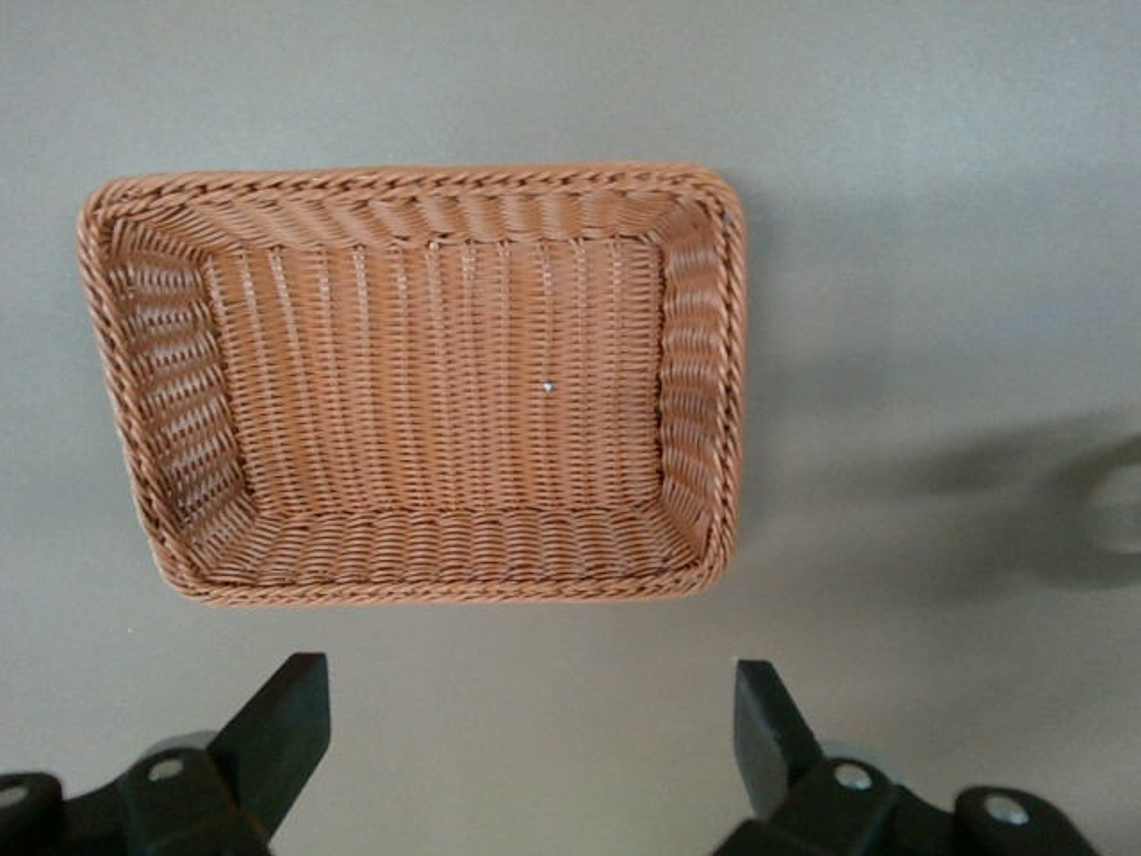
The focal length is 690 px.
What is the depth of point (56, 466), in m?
0.451
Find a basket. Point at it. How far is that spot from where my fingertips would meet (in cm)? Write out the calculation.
Where the fingertips would meet: at (532, 697), depth ≈ 16.4 cm
Basket: at (703, 382), depth ≈ 39.5 cm
Forward = object depth - fingertip depth = 39.5 - 16.4 = 23.1 cm
Right of the fingertips ≈ 8.3 cm
Down from the fingertips ≈ -9.3 cm
Straight-line distance = √(forward² + right² + down²) = √(23.1² + 8.3² + (-9.3)²) = 26.2 cm
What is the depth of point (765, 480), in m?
0.459
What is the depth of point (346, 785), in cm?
53.2
